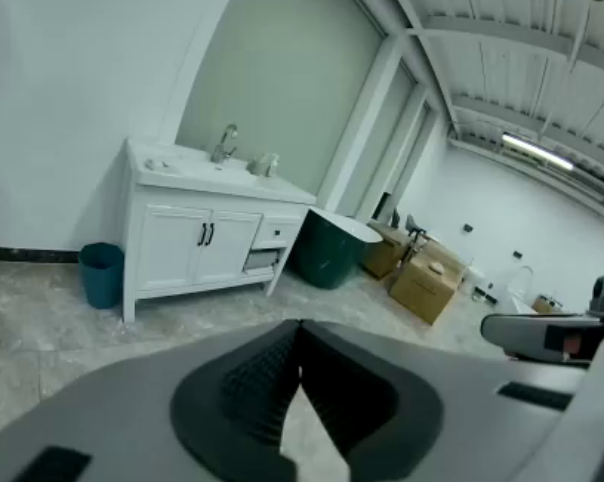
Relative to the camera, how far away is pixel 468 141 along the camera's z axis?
152.98 inches

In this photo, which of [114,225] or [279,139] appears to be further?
[279,139]

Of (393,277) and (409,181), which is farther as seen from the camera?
(409,181)

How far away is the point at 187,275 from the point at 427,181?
15.217ft

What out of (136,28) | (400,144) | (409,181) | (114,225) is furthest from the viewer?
(409,181)

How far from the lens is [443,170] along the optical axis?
13.969 ft

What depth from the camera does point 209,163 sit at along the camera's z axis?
122.4 cm

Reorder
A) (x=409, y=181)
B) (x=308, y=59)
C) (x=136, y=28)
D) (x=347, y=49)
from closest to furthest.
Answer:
(x=136, y=28)
(x=308, y=59)
(x=347, y=49)
(x=409, y=181)

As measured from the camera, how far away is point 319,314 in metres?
1.699

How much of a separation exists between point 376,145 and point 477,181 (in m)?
2.917

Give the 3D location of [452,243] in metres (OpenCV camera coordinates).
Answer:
(3.192, 0.110, 4.284)

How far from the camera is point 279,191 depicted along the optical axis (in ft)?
3.815

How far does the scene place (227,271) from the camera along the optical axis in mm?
1242

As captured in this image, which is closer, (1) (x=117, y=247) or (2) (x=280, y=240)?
(1) (x=117, y=247)

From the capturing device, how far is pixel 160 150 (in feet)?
3.261

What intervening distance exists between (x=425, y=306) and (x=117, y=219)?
276.9 centimetres

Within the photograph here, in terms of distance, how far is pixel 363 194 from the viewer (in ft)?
10.310

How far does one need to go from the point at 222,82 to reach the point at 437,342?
284.3cm

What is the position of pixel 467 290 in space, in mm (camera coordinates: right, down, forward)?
(3095, 1002, 3690)

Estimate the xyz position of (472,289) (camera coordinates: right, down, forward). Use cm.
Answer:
(320.7, 97.9, 365.1)

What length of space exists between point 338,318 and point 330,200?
1.242 meters

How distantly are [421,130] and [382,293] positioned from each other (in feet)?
9.455

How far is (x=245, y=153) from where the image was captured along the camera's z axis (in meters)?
1.571
